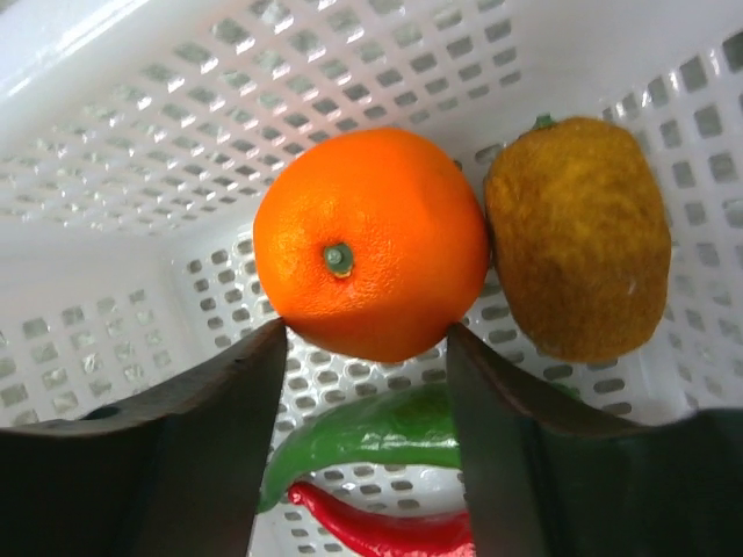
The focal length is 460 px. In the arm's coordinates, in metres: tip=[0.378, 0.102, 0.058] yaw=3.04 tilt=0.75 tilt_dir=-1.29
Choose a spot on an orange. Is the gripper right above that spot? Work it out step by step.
Orange: at (372, 244)
Where the gripper would land: (364, 332)
Offset right in the picture ≈ 0.009 m
Offset up in the picture ≈ 0.032 m
Picture right, in the arm's axes = (cos(yaw), sin(yaw)) = (cos(3.04), sin(3.04)) = (-0.995, 0.101)
Picture up, in the arm's axes = (-sin(yaw), cos(yaw)) = (-0.101, -0.995)
Move = offset right · picture right + offset up · picture up = 0.009 · (-0.995, 0.101) + 0.032 · (-0.101, -0.995) = (-0.012, -0.031) m
Goal = tip + move = (0.378, 0.102) + (-0.012, -0.031) = (0.366, 0.071) m
Distance to move = √((-0.012)² + (-0.031)²) = 0.033 m
Lined up (within 0.02 m)? 0.033 ≥ 0.02, so no
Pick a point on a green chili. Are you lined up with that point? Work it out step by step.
Green chili: at (372, 435)
Where the gripper would land: (364, 332)
Offset right in the picture ≈ -0.004 m
Offset up in the picture ≈ -0.047 m
Picture right, in the arm's axes = (cos(yaw), sin(yaw)) = (cos(3.04), sin(3.04)) = (-0.995, 0.101)
Picture up, in the arm's axes = (-sin(yaw), cos(yaw)) = (-0.101, -0.995)
Move = offset right · picture right + offset up · picture up = -0.004 · (-0.995, 0.101) + (-0.047) · (-0.101, -0.995) = (0.009, 0.046) m
Goal = tip + move = (0.378, 0.102) + (0.009, 0.046) = (0.387, 0.148) m
Distance to move = √(0.009² + 0.046²) = 0.047 m
Lined up (within 0.02 m)? 0.047 ≥ 0.02, so no
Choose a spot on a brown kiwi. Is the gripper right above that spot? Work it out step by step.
Brown kiwi: at (578, 237)
Where the gripper would land: (364, 332)
Offset right in the picture ≈ 0.062 m
Offset up in the picture ≈ 0.035 m
Picture right, in the arm's axes = (cos(yaw), sin(yaw)) = (cos(3.04), sin(3.04)) = (-0.995, 0.101)
Picture up, in the arm's axes = (-sin(yaw), cos(yaw)) = (-0.101, -0.995)
Move = offset right · picture right + offset up · picture up = 0.062 · (-0.995, 0.101) + 0.035 · (-0.101, -0.995) = (-0.065, -0.029) m
Goal = tip + move = (0.378, 0.102) + (-0.065, -0.029) = (0.313, 0.073) m
Distance to move = √((-0.065)² + (-0.029)²) = 0.071 m
Lined up (within 0.02 m)? 0.071 ≥ 0.02, so no
